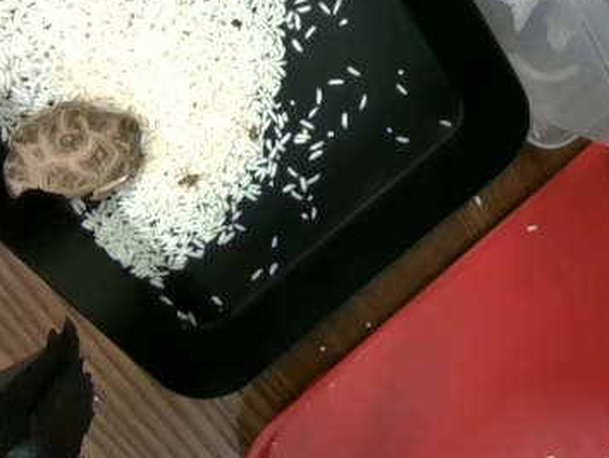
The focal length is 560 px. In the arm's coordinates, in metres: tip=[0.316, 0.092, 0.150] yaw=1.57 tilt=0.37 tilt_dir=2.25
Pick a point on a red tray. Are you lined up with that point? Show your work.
Red tray: at (470, 398)
Going straight down, the gripper lands at: (248, 174)
Offset right in the picture ≈ 0.117 m
Offset up in the picture ≈ -0.136 m
Picture right, in the arm's axes = (cos(yaw), sin(yaw)) = (cos(1.57), sin(1.57)) = (0.001, 1.000)
Picture up, in the arm's axes = (-sin(yaw), cos(yaw)) = (-1.000, 0.001)
Move = offset right × picture right + offset up × picture up = 0.117 × (0.001, 1.000) + (-0.136) × (-1.000, 0.001) = (0.136, 0.117) m
Target = tip + move = (0.316, 0.092) + (0.136, 0.117) = (0.452, 0.209) m
Length of the move = √(0.136² + 0.117²) = 0.179 m
Lined up (within 0.02 m)? 0.179 ≥ 0.02, so no
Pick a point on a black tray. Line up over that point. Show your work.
Black tray: at (394, 185)
Going straight down, the gripper lands at: (248, 174)
Offset right in the picture ≈ 0.068 m
Offset up in the picture ≈ -0.009 m
Picture right, in the arm's axes = (cos(yaw), sin(yaw)) = (cos(1.57), sin(1.57)) = (0.001, 1.000)
Picture up, in the arm's axes = (-sin(yaw), cos(yaw)) = (-1.000, 0.001)
Move = offset right × picture right + offset up × picture up = 0.068 × (0.001, 1.000) + (-0.009) × (-1.000, 0.001) = (0.009, 0.068) m
Target = tip + move = (0.316, 0.092) + (0.009, 0.068) = (0.325, 0.160) m
Length of the move = √(0.009² + 0.068²) = 0.069 m
Lined up before moving (within 0.02 m)? 0.069 ≥ 0.02, so no
